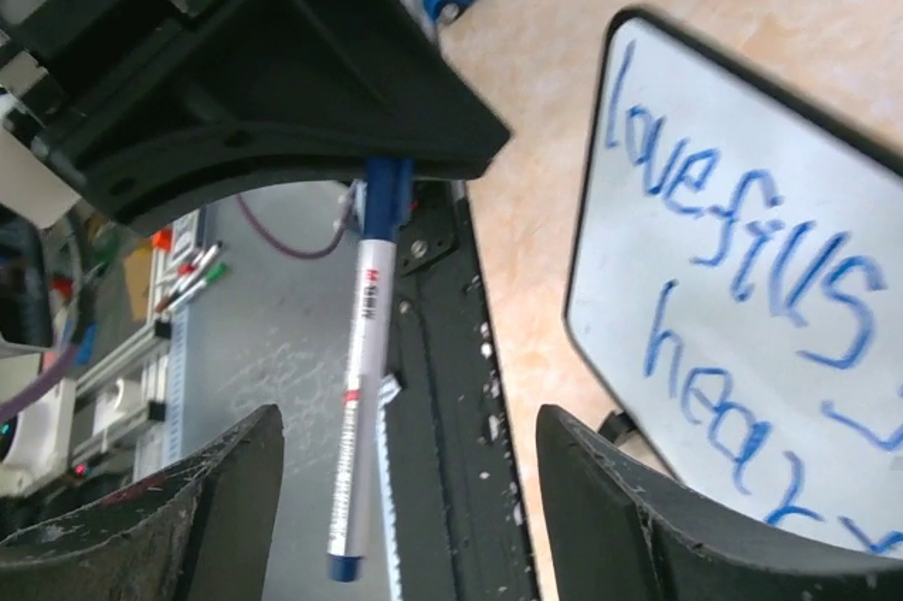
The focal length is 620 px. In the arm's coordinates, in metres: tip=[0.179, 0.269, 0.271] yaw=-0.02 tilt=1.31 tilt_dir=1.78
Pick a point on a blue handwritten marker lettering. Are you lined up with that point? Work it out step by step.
Blue handwritten marker lettering: pixel (859, 264)
Where the gripper would land if lowered straight down: (726, 498)
Offset right in the picture ≈ 0.091 m
Offset up in the picture ≈ 0.053 m
Picture right, in the arm's axes = (cos(yaw), sin(yaw)) = (cos(-0.02), sin(-0.02)) = (1.000, -0.020)
Picture up, in the arm's axes = (-sin(yaw), cos(yaw)) = (0.020, 1.000)
Move = offset right · picture right + offset up · picture up = 0.091 · (1.000, -0.020) + 0.053 · (0.020, 1.000) = (0.092, 0.051) m
Goal = tip + move = (0.179, 0.269) + (0.092, 0.051) = (0.271, 0.320) m
Length of the move = √(0.092² + 0.051²) = 0.105 m
Lined up (within 0.02 m)? 0.105 ≥ 0.02, so no
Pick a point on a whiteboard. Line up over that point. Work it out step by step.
Whiteboard: pixel (797, 299)
Where the gripper would land if lowered straight down: (726, 498)
Offset right in the picture ≈ 0.070 m
Offset up in the picture ≈ 0.053 m
Picture right, in the arm's axes = (cos(yaw), sin(yaw)) = (cos(-0.02), sin(-0.02)) = (1.000, -0.020)
Picture up, in the arm's axes = (-sin(yaw), cos(yaw)) = (0.020, 1.000)
Move = offset right · picture right + offset up · picture up = 0.070 · (1.000, -0.020) + 0.053 · (0.020, 1.000) = (0.071, 0.052) m
Goal = tip + move = (0.179, 0.269) + (0.071, 0.052) = (0.250, 0.321) m
Length of the move = √(0.071² + 0.052²) = 0.088 m
Already lined up (within 0.02 m)? 0.088 ≥ 0.02, so no
